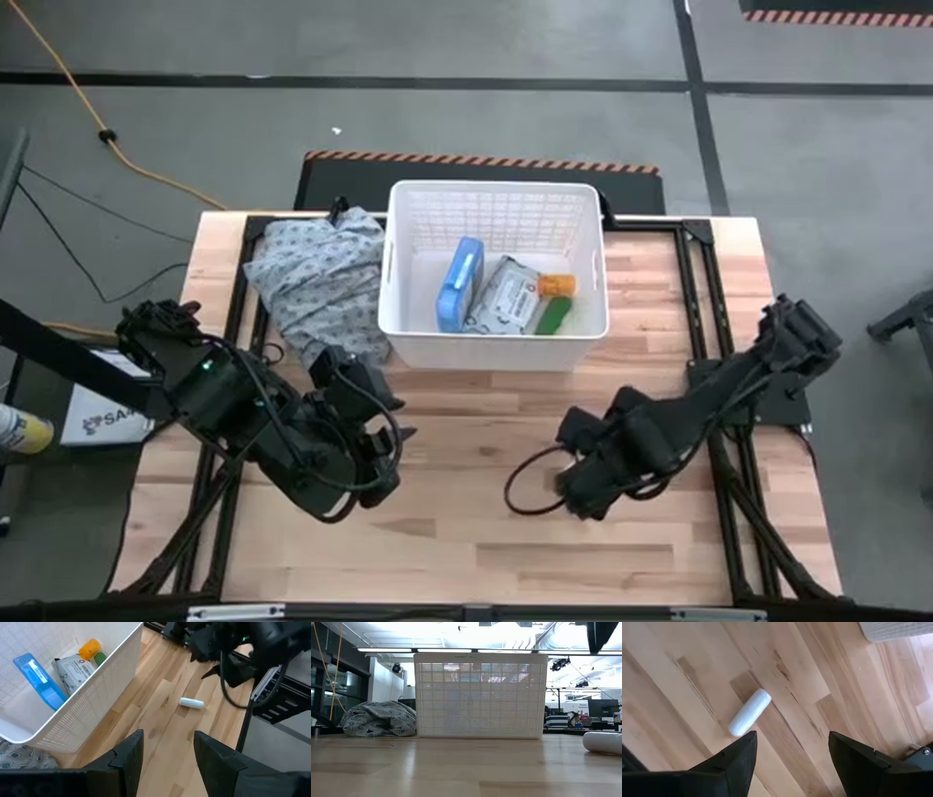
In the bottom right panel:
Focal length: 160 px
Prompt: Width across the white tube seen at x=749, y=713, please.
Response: 2.7 cm.

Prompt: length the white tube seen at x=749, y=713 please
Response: 8.1 cm.

